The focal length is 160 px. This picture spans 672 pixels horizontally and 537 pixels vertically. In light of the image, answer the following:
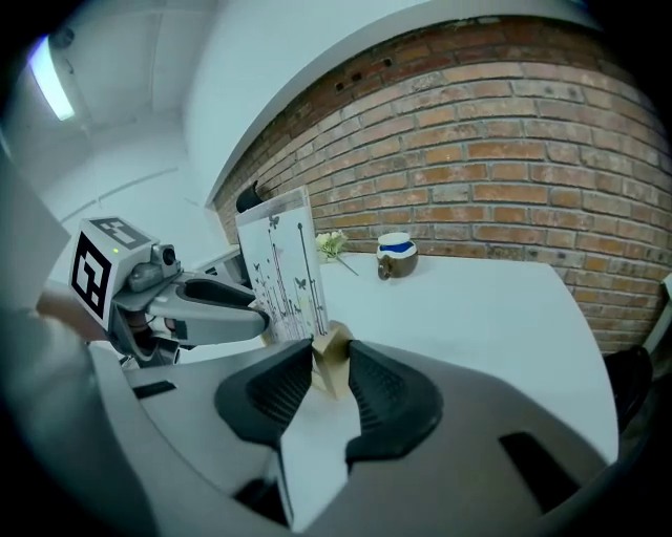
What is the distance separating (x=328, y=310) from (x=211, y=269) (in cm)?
171.7

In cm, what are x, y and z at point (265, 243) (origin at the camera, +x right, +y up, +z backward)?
(-5.1, 1.6, -10.8)

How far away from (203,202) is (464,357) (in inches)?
105.86

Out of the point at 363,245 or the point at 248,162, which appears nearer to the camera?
the point at 363,245

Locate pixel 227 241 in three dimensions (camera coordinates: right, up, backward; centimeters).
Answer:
(-165.4, 36.5, -214.0)

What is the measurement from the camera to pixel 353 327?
0.855 ft

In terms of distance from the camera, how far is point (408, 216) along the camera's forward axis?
498mm

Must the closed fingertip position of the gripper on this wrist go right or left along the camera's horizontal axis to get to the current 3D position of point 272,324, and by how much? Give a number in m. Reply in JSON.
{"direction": "left", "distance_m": 0.048}

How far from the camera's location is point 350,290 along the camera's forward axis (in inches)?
14.53

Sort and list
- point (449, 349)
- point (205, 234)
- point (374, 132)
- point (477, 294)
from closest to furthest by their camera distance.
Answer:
point (449, 349)
point (477, 294)
point (374, 132)
point (205, 234)

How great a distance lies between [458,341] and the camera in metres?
0.176

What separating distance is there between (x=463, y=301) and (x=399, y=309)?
118mm

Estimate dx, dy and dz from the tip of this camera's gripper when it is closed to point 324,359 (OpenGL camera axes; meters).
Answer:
(0.000, -0.010, 0.010)

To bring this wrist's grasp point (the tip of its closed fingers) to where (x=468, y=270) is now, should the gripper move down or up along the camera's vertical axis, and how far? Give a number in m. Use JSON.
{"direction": "up", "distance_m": 0.043}

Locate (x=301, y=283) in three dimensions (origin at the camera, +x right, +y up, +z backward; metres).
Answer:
(-0.022, -0.012, -0.102)

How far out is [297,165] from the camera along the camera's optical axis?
0.691 metres

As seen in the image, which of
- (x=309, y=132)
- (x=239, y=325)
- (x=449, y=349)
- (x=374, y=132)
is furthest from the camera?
(x=309, y=132)

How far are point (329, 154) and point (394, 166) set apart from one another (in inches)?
10.93

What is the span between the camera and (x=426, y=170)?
396mm

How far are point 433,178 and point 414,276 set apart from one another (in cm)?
30.9

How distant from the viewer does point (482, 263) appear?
30.6 centimetres

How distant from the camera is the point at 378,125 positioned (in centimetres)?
40.8

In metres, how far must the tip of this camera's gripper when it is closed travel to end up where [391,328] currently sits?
0.169

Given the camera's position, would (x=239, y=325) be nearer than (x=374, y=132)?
Yes

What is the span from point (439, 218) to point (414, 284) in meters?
0.273

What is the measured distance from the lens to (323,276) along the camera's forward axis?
464 millimetres

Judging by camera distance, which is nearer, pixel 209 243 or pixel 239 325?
pixel 239 325
